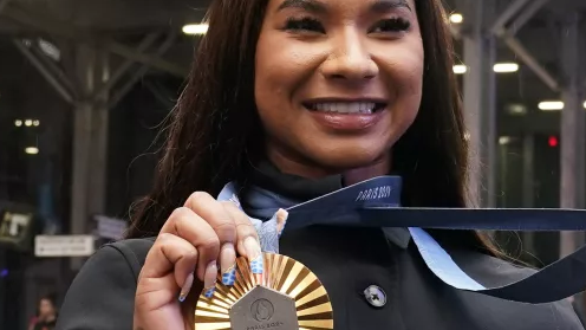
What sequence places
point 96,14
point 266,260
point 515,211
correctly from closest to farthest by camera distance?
point 266,260, point 515,211, point 96,14

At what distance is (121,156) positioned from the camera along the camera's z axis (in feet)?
59.9

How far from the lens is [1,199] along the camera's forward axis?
17208mm

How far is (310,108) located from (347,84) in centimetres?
5

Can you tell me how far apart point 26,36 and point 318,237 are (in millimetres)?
15874

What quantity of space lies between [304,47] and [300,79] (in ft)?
0.10

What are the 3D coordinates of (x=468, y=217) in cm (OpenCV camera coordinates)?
(16, 5, 122)

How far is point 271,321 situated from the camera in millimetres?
972

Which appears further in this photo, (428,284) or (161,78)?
(161,78)

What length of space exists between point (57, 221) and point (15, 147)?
1066 millimetres

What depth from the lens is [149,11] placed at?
52.4 ft

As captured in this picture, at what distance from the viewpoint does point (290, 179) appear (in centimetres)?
134

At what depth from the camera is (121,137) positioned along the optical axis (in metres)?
18.3

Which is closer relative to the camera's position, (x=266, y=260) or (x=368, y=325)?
(x=266, y=260)

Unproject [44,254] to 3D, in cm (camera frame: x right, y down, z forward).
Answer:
(-284, 103, 1603)

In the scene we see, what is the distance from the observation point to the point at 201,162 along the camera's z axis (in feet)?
4.51

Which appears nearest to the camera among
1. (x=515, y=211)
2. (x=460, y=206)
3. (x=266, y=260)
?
(x=266, y=260)

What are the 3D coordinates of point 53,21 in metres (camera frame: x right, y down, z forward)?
(-2.83, -1.69, 16.75)

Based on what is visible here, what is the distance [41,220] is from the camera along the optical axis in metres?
17.6

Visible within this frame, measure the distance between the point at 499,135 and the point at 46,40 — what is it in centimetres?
687

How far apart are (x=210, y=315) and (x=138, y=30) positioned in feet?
52.5

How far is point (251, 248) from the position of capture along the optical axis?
1001 mm

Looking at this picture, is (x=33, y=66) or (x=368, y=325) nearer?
(x=368, y=325)
